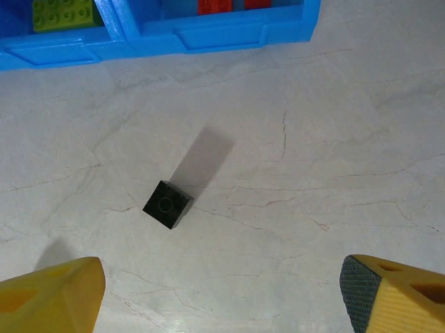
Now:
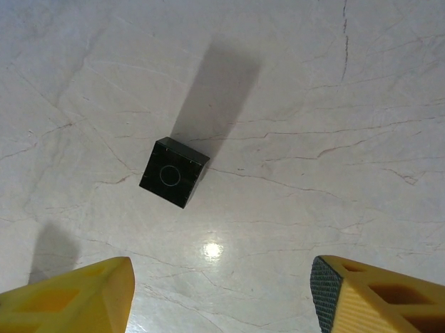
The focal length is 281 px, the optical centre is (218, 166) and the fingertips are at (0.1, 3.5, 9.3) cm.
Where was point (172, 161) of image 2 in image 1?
[168, 196]
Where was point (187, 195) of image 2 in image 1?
[175, 220]
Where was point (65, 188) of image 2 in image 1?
[81, 211]
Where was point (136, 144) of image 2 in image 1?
[143, 184]
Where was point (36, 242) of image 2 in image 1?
[41, 255]
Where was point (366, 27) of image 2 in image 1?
[296, 130]
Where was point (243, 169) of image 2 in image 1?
[215, 210]
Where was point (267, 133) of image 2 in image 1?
[233, 186]
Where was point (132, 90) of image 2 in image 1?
[148, 148]
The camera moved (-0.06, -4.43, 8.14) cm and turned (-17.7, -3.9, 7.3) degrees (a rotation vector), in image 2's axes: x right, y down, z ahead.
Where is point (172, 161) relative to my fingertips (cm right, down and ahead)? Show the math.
In image 1: (168, 196)
Lens distortion: small
Without the rotation = (168, 196) rotated by (17.7, 3.9, -7.3) degrees = (186, 114)
Disparity in y = 114 - 161 = -47 px
Pixels from centre = 114 - 166 = -52 px
Depth = (focal length * move down - pixels from centre * move ahead) / disparity = (281 * (-4.43) - (-52) * 8.14) / (-47) = (-1244.83 - (-423.28)) / (-47) = -821.55 / (-47) = 17.5 cm
Right of the camera = (x - centre x) * depth / focal length = (172 - 218) * 17.5 / 281 = -2.9 cm
Down from the camera = (y - centre y) * depth / focal length = (161 - 166) * 17.5 / 281 = -0.3 cm
From the fingertips = (right, down, depth) - fingertips = (-2.9, -0.3, 17.5) - (0.1, 3.5, 9.3) = (-3.0, -3.8, 8.2) cm
If I closed now, would that point be between the fingertips? no
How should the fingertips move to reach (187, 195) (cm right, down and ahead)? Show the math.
In image 1: (175, 220)
Lens distortion: small
Without the rotation = (175, 220) rotated by (17.7, 3.9, -7.3) degrees = (196, 136)
Disparity in y = 136 - 195 = -59 px
Pixels from centre = 136 - 166 = -30 px
Depth = (focal length * move down - pixels from centre * move ahead) / disparity = (281 * (-4.43) - (-30) * 8.14) / (-59) = (-1244.83 - (-244.2)) / (-59) = -1000.63 / (-59) = 17.0 cm
Right of the camera = (x - centre x) * depth / focal length = (187 - 218) * 17.0 / 281 = -1.9 cm
Down from the camera = (y - centre y) * depth / focal length = (195 - 166) * 17.0 / 281 = 1.8 cm
From the fingertips = (right, down, depth) - fingertips = (-1.9, 1.8, 17.0) - (0.1, 3.5, 9.3) = (-2.0, -1.7, 7.7) cm
If I closed now, would that point be between the fingertips? no
